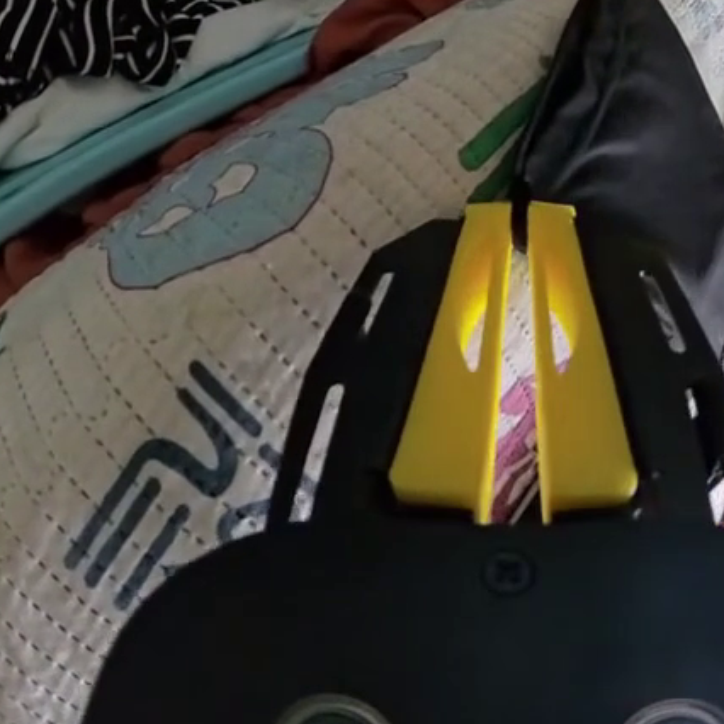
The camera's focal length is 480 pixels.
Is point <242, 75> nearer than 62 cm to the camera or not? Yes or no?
yes

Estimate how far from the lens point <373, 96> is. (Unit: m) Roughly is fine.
~0.18 m

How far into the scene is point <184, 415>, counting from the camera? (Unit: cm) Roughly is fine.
~15 cm

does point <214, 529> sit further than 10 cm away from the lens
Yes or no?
yes

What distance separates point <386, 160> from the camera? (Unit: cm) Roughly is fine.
~17 cm

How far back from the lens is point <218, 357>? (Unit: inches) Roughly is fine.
~6 in

